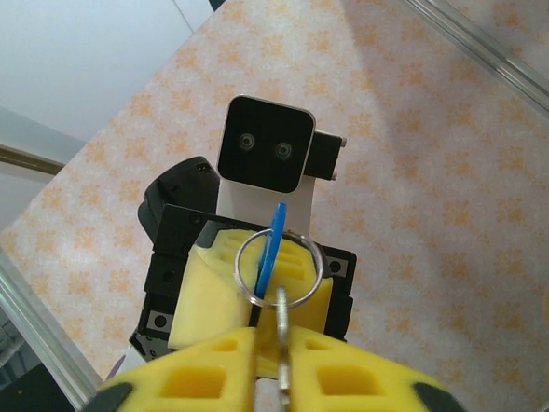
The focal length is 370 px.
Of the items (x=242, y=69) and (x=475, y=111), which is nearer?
(x=475, y=111)

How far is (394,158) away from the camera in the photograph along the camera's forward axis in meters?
0.70

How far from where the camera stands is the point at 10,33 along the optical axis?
1166 millimetres

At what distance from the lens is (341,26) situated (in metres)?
0.75

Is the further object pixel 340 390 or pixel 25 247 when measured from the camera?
pixel 25 247

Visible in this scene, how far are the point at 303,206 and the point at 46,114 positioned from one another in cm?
173.6

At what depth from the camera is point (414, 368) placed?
2.162 ft

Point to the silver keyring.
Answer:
(237, 266)

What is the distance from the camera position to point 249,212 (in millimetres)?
185

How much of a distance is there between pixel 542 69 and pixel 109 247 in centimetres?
89.7

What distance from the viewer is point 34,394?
0.81 meters

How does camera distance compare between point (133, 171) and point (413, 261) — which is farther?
point (133, 171)

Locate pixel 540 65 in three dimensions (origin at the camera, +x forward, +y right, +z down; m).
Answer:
(0.646, 0.472, -0.249)

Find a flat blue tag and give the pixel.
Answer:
(269,247)

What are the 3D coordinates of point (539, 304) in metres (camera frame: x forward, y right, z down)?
(0.644, 0.469, 0.174)

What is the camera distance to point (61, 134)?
1713 mm

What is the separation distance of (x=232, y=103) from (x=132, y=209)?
0.66 metres

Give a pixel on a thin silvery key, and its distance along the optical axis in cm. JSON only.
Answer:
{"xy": [282, 314], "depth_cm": 9.0}

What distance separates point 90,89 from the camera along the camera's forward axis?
1.58 m

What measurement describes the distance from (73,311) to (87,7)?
1075mm
